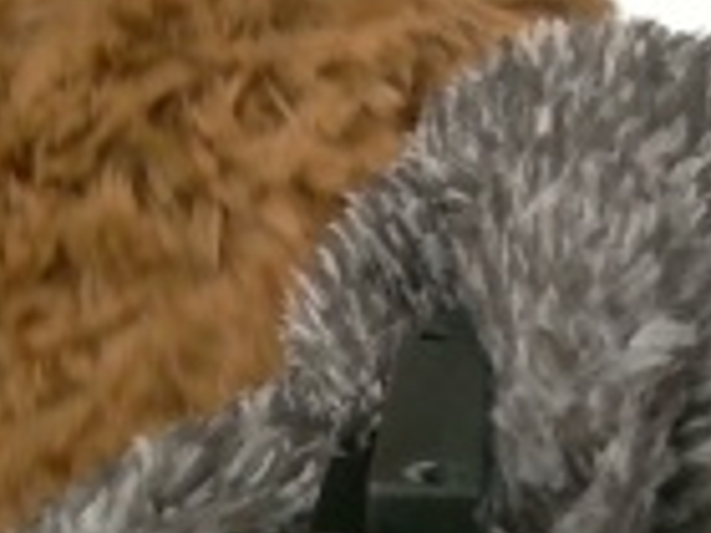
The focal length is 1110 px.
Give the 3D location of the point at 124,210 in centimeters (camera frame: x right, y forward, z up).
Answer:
(-3.0, 15.4, 0.7)

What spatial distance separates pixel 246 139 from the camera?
15.5 centimetres

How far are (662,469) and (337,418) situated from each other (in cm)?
3.3

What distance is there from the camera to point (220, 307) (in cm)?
15.0

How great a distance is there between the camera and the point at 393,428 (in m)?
0.08

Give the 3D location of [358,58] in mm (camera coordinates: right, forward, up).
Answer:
(1, 157, 29)

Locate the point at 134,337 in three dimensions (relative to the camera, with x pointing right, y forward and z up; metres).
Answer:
(-0.029, 0.152, -0.010)

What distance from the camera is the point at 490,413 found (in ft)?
0.27

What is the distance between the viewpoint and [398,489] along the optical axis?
73mm

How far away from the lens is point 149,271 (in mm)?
153

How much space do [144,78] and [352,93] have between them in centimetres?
2.9

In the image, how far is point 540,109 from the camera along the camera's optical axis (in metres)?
0.11

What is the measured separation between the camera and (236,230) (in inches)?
6.00

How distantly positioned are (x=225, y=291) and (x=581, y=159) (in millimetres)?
64

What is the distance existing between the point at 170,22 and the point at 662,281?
95mm

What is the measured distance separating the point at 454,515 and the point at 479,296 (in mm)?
27

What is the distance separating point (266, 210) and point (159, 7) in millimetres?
33

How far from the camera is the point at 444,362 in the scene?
0.09 metres
